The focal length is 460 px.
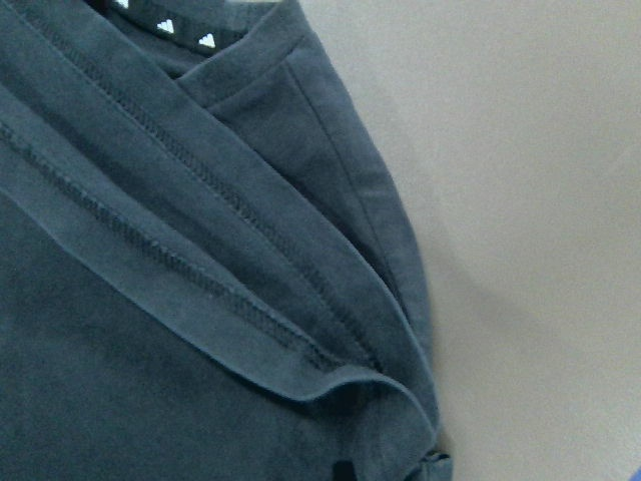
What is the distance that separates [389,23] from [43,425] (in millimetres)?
193

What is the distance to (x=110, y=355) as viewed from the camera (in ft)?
0.534

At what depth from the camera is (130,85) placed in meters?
0.171

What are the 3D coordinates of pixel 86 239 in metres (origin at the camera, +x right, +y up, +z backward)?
(-0.083, 0.000, -0.164)

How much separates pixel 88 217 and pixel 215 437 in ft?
0.291

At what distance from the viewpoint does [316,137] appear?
0.168m

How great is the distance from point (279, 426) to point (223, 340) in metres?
0.035

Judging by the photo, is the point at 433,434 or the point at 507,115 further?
the point at 507,115

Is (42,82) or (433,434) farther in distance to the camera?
(42,82)

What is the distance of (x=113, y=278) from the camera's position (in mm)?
164

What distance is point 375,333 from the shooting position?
159 millimetres

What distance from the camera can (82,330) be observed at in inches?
6.46

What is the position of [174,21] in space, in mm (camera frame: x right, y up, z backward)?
(-56, 83, -177)

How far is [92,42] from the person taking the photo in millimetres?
173

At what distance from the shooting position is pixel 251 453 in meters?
0.158

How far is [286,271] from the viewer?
16.2 centimetres

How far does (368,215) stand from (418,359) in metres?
0.052

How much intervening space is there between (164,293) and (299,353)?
0.052m

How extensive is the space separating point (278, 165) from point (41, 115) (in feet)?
0.294

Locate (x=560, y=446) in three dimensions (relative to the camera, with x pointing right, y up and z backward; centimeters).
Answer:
(8.2, -7.1, -15.9)
